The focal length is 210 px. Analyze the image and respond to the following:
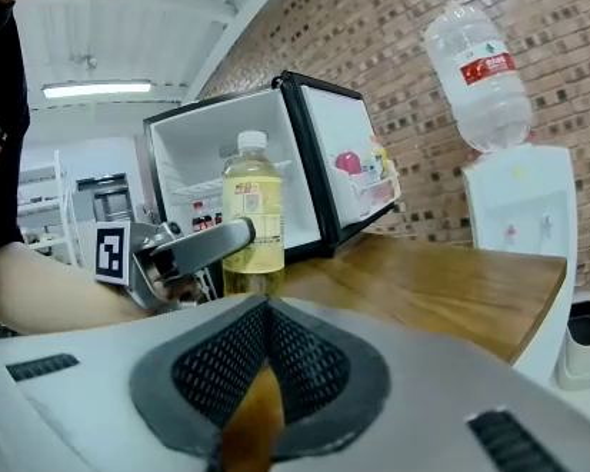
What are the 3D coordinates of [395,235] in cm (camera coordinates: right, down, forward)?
(56.2, 1.0, 118.9)

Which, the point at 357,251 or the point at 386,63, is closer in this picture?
the point at 357,251

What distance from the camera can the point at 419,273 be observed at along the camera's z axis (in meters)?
0.344

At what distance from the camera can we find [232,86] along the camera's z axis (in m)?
1.680

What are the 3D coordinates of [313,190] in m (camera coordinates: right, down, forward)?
(0.047, -0.109, 0.521)

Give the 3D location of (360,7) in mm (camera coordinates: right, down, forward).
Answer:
(415, -1204, 756)

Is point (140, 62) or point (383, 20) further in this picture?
point (140, 62)

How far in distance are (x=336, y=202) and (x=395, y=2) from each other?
114.4cm

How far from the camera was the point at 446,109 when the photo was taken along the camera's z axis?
2.548 feet

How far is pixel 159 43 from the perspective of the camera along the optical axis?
4.743 ft

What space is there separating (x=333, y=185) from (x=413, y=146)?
2.402 feet

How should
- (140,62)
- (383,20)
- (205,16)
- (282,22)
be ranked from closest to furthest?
(383,20), (282,22), (205,16), (140,62)

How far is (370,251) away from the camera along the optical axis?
51.4cm

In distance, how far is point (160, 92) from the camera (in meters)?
2.238

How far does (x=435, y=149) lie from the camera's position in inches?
34.90

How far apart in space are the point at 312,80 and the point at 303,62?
0.949 m

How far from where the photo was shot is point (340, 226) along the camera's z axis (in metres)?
0.536

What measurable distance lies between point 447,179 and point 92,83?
9.752 ft

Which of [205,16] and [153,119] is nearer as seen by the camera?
[153,119]

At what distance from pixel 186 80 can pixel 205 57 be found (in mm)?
543

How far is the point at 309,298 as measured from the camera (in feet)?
1.255

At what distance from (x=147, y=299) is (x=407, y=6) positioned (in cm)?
142.8

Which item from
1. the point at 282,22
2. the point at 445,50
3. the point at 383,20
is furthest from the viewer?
the point at 282,22
